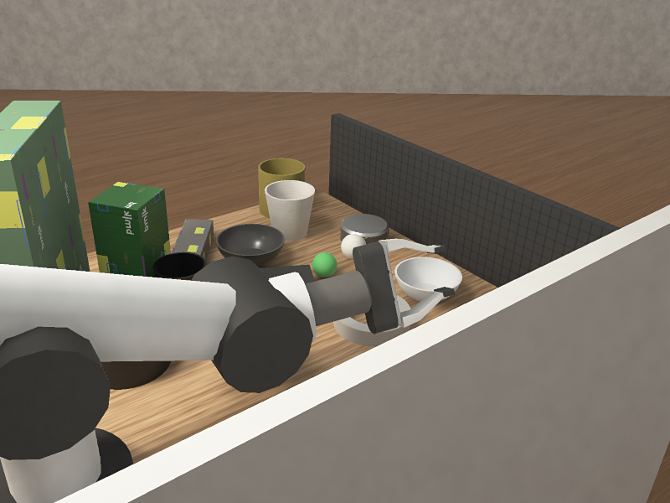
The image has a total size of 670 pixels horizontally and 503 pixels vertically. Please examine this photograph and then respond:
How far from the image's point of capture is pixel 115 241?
849 mm

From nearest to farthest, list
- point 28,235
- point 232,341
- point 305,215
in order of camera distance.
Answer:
point 232,341 → point 28,235 → point 305,215

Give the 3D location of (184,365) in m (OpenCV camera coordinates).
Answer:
(-0.195, 0.147, 0.857)

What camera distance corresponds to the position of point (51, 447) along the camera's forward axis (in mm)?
561

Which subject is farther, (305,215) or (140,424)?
(305,215)

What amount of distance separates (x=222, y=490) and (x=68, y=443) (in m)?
0.284

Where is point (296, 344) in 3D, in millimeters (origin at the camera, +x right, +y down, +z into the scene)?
(-43, 102, 722)

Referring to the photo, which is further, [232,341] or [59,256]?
[59,256]

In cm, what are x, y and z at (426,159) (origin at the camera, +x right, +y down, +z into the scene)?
(16.0, -16.0, 115.3)

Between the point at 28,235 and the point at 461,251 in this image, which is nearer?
the point at 28,235

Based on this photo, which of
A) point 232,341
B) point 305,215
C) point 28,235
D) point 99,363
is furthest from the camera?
point 305,215

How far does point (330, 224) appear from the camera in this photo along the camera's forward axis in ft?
4.022

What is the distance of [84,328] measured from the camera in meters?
0.573

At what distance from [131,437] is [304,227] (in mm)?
517

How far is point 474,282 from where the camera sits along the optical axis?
106.0cm

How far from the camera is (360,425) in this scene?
1.319 feet

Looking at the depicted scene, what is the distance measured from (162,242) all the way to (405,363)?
1.853 ft

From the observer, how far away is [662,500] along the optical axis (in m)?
1.476

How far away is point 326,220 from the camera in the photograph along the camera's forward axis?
123.8cm

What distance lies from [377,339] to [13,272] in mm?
488

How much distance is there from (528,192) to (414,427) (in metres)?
0.657

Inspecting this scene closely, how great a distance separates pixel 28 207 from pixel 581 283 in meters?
0.573

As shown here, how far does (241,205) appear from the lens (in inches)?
108.12
